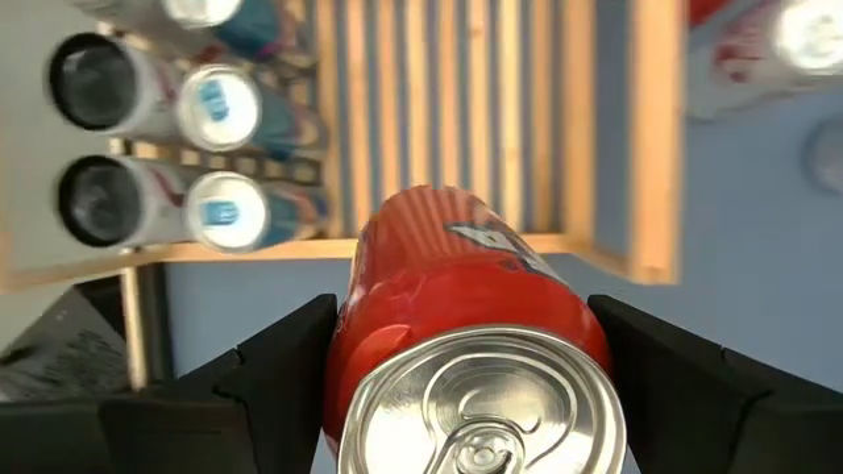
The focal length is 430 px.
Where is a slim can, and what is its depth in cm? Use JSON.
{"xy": [469, 390], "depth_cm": 7.7}
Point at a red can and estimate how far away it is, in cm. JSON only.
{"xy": [449, 274], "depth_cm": 8.1}
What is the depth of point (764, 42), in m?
0.257
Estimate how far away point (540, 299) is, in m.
0.079
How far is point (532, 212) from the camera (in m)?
0.387
